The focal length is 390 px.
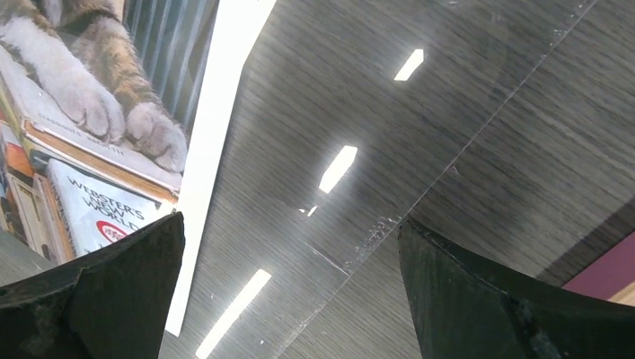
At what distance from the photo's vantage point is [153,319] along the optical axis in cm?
11.7

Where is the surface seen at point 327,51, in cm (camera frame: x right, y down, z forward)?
(0.3, -4.7, 14.2)

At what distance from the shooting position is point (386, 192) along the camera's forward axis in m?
0.151

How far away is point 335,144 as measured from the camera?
15.2 cm

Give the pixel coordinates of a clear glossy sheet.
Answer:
(344,100)

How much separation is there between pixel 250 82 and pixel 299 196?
0.167 ft

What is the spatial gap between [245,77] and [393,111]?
60 mm

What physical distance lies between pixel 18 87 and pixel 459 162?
21.8 cm

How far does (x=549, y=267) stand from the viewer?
0.140m

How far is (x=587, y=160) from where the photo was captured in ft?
0.414

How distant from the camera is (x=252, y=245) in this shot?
0.587ft

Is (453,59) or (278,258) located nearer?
(453,59)

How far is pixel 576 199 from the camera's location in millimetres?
131

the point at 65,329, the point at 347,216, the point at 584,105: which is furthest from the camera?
the point at 347,216

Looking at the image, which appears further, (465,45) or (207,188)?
(207,188)

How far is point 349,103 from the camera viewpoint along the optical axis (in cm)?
14.5

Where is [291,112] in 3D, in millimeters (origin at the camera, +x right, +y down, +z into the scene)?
(-11, -26, 153)

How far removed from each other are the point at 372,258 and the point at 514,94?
0.080 metres
